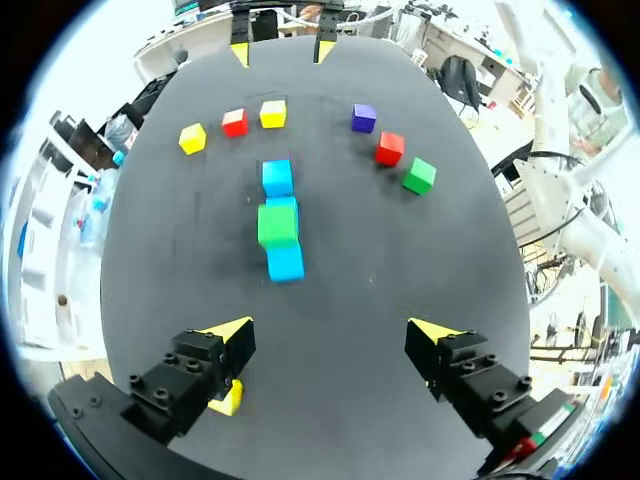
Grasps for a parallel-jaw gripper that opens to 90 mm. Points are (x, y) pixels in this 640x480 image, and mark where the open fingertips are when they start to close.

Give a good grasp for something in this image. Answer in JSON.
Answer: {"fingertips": [[397, 171], [433, 190]]}

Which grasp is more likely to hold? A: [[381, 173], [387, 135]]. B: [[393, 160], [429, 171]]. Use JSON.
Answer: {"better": "A", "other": "finger_hits_object"}

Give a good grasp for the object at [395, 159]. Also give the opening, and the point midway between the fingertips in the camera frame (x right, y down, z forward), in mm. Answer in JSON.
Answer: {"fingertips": [[367, 148], [405, 159]], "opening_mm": 53, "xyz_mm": [76, -121, 253]}

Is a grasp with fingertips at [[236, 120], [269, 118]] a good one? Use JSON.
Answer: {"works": false, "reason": "finger_hits_object"}

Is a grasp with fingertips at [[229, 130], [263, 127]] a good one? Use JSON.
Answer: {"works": false, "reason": "finger_hits_object"}

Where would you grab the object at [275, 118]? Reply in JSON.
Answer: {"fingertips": [[257, 119], [292, 117]]}

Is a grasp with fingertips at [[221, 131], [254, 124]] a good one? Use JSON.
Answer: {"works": true}

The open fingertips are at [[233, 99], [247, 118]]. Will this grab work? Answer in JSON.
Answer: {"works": false, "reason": "finger_hits_object"}

